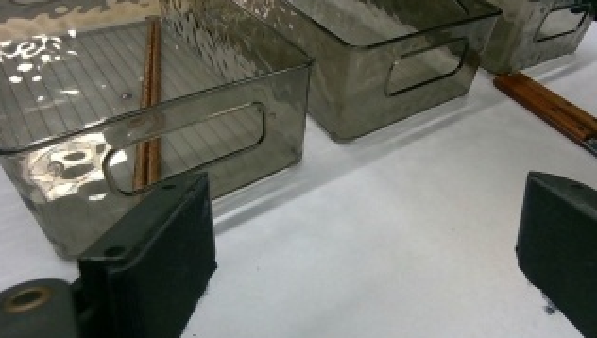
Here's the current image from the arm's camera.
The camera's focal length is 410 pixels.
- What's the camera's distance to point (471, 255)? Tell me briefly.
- The depth is 0.229 m.
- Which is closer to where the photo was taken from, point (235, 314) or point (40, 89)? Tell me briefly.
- Point (235, 314) sits closer.
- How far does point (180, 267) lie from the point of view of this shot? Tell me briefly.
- The camera is 0.081 m from point (180, 267).
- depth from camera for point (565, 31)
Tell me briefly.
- Roughly 0.390 m from the viewpoint.
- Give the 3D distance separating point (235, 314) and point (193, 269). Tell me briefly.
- I'd say 0.122 m.
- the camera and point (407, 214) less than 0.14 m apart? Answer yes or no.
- no
